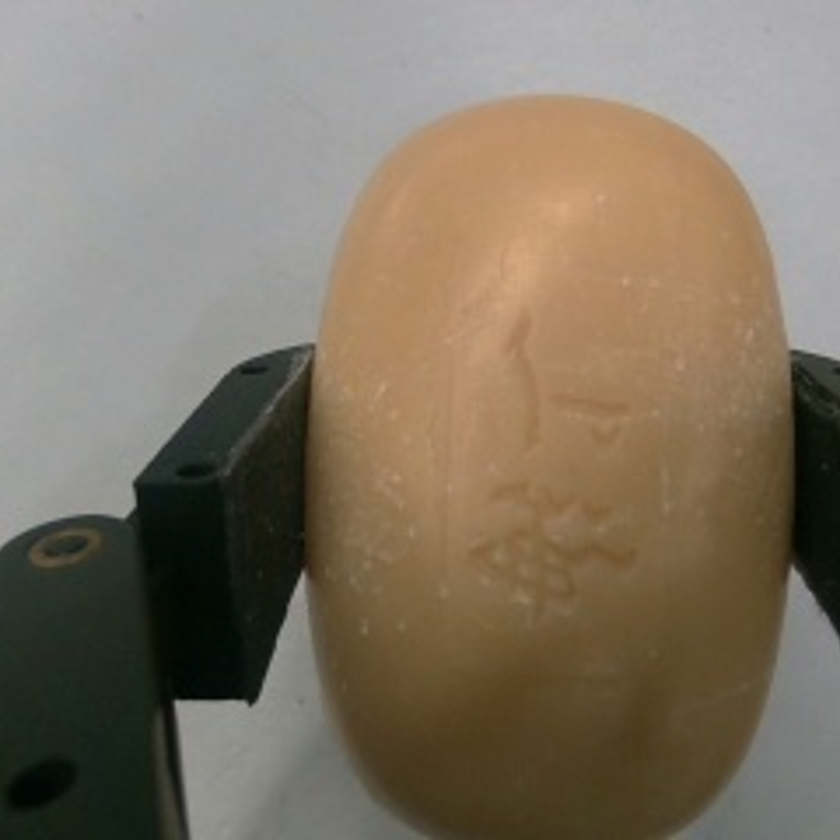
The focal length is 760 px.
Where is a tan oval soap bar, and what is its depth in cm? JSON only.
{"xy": [551, 414], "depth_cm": 8.2}
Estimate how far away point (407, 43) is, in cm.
15.6
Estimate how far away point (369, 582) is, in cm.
8.6
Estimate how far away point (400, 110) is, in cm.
15.3
